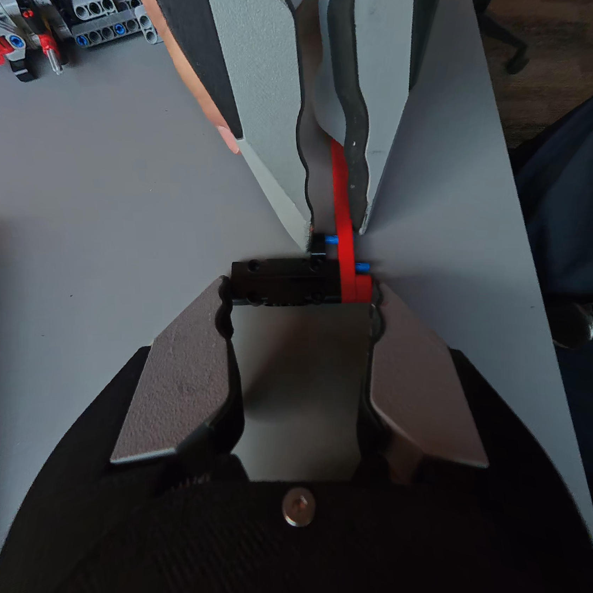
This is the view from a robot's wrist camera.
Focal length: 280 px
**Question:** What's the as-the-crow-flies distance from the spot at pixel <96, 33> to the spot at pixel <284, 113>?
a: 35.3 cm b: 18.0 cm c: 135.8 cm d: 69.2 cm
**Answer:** b

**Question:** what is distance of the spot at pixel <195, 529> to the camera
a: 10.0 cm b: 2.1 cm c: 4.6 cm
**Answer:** c

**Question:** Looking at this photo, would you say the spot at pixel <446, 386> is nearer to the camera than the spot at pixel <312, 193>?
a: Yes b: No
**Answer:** a

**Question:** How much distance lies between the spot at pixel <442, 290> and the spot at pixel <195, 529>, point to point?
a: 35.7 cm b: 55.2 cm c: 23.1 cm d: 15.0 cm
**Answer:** d

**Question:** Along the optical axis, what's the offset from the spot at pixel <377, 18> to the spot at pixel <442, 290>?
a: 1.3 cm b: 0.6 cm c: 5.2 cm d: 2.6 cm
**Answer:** c

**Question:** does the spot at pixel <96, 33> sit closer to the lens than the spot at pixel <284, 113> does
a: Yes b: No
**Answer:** b

